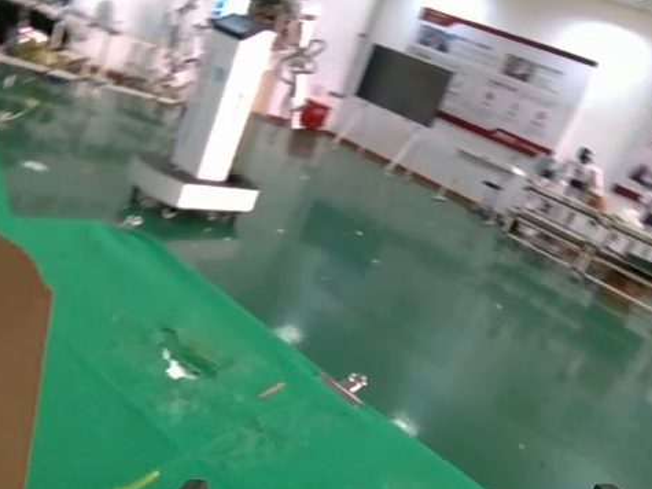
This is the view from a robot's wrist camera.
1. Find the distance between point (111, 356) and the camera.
approximately 65.2 cm
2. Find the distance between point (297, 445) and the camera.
approximately 61.8 cm
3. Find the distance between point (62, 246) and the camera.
approximately 86.7 cm
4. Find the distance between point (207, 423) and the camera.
approximately 60.0 cm
